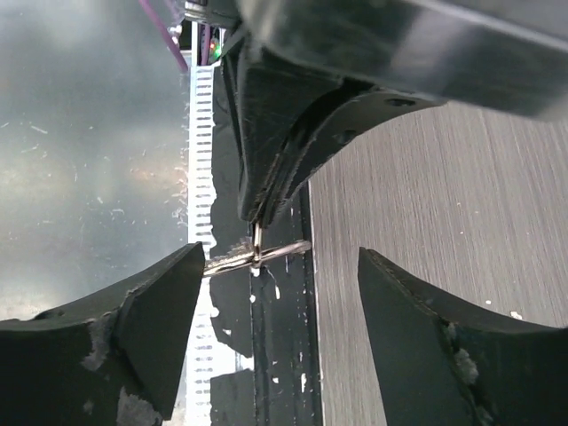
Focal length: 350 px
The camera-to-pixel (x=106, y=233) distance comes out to 0.39 m.
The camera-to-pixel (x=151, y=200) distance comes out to 0.40 m.
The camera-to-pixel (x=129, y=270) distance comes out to 0.38 m.
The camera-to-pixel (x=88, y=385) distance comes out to 0.07 m.
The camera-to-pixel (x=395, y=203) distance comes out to 0.40 m.
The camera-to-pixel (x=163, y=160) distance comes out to 0.41 m.
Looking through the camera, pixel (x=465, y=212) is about 0.40 m away.
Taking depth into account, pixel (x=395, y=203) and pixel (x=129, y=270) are 0.31 m apart.
